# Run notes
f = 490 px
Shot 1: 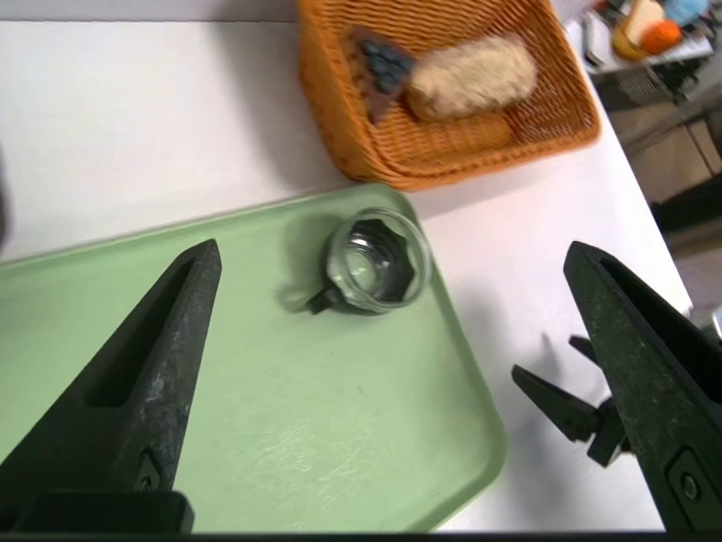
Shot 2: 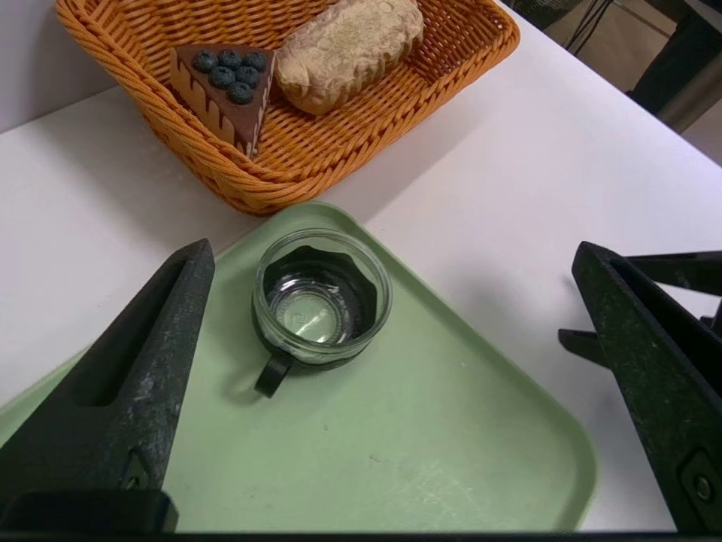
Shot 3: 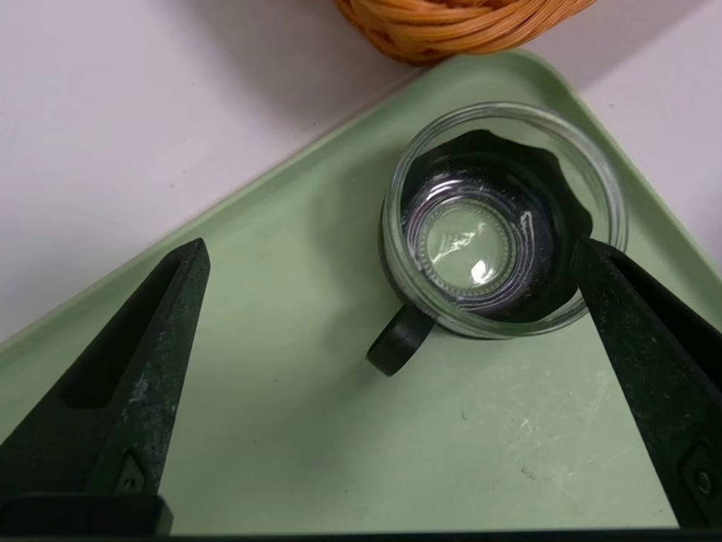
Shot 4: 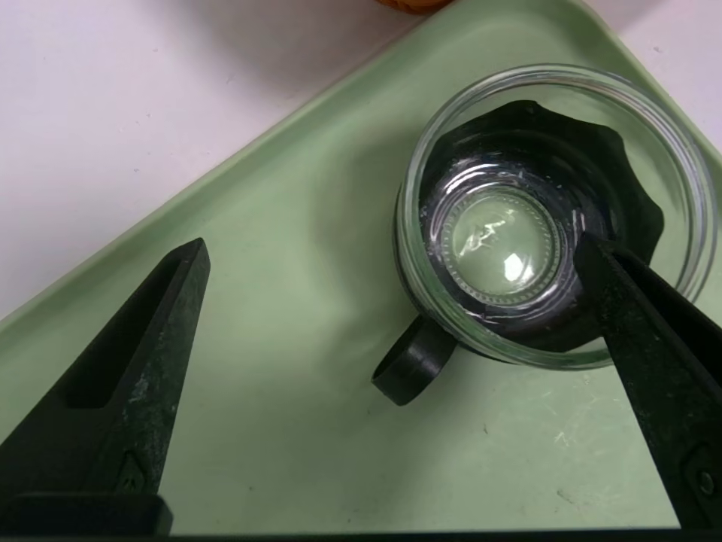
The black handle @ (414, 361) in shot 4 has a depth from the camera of 13.2 centimeters.
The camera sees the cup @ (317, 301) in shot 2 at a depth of 31.5 centimeters.
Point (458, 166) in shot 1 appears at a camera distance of 36.6 centimeters.
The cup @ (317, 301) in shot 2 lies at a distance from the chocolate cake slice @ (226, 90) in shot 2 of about 14.7 centimeters.
